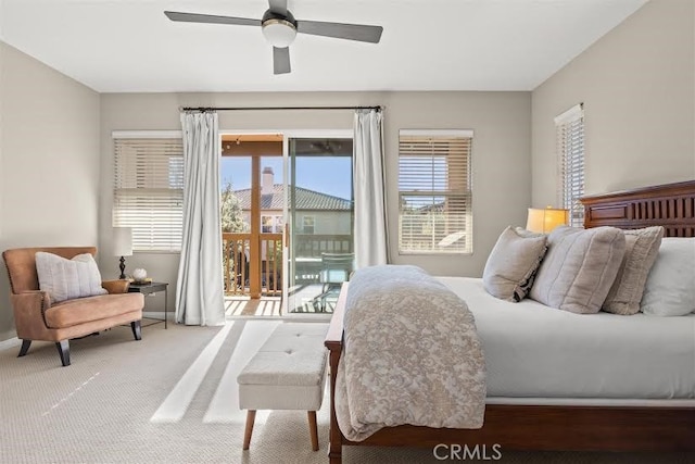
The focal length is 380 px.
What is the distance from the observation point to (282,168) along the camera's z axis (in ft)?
15.4

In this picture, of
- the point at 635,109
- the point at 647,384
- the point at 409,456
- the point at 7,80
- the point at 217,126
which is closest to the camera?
the point at 647,384

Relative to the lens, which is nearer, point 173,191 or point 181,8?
point 181,8

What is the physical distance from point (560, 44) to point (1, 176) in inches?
202

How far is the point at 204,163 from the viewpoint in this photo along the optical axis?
179 inches

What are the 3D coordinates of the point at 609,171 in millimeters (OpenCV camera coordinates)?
(2173, -504, 3168)

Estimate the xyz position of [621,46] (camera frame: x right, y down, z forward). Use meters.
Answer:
(2.17, -1.47, 3.03)

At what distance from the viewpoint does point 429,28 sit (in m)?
3.15

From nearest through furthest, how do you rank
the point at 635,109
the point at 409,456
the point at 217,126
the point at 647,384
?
the point at 647,384, the point at 409,456, the point at 635,109, the point at 217,126

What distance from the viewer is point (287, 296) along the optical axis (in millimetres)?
4691

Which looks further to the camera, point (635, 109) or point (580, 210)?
point (580, 210)

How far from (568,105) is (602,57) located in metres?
0.57

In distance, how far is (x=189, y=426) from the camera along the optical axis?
2.17 m

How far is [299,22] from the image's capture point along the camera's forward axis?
2.47m

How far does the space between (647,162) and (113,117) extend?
5471 millimetres

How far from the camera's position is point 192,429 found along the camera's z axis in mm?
2135

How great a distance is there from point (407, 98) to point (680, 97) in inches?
104

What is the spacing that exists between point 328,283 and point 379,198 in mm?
1215

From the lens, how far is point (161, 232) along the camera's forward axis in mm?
4742

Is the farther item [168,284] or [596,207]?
[168,284]

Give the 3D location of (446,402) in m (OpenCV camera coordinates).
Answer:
(0.38, 0.66, 1.48)

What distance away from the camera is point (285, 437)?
2.06m

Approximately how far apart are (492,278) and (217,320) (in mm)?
3314
